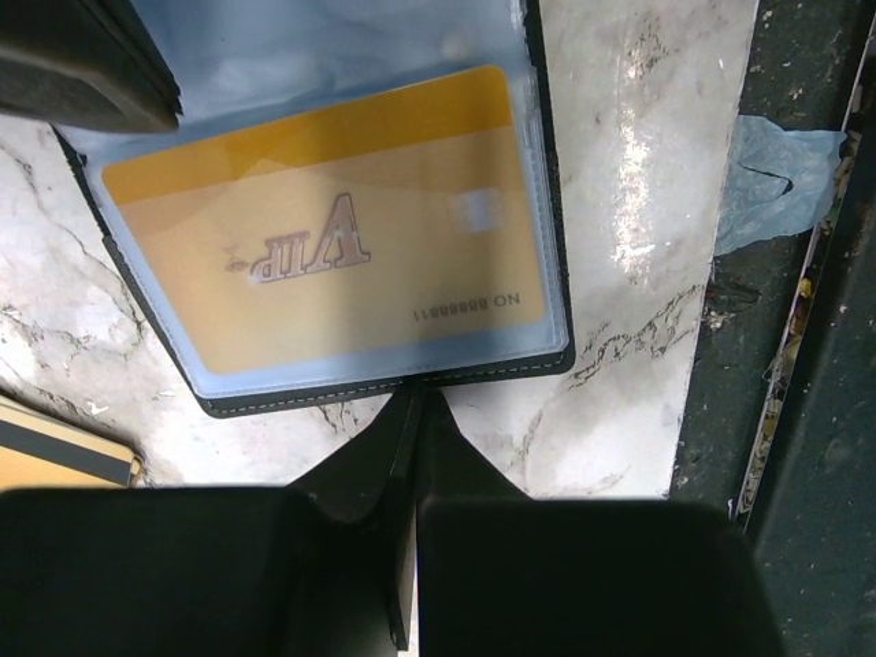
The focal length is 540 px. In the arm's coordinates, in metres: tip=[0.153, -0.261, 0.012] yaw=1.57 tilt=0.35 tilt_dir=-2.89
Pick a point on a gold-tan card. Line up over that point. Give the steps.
Gold-tan card: at (363, 225)
Where the gripper would land: (420, 396)
Error right in the image ≈ -0.009 m
Error up in the image ≈ 0.054 m
Image right, in the arm's axes = (cos(yaw), sin(yaw)) = (cos(1.57), sin(1.57)) = (0.001, 1.000)
Image up, in the arm's axes = (-sin(yaw), cos(yaw)) = (-1.000, 0.001)
Move = error right * image right + error up * image up = -0.009 * (0.001, 1.000) + 0.054 * (-1.000, 0.001) = (-0.054, -0.009) m
Target = tip + move = (0.153, -0.261) + (-0.054, -0.009) = (0.099, -0.270) m
Distance to move = sqrt((-0.054)^2 + (-0.009)^2) = 0.055 m
Already lined up (within 0.02 m)? 0.055 >= 0.02, so no
